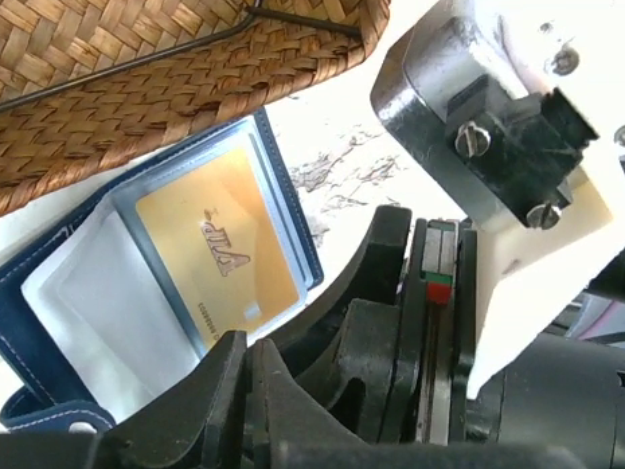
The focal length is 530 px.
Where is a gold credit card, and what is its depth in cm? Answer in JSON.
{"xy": [206, 221], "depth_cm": 23.0}
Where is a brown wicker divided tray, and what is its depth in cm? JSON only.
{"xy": [0, 79], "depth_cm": 18.3}
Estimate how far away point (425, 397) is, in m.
0.113
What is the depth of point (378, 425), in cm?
11.9
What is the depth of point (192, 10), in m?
0.212
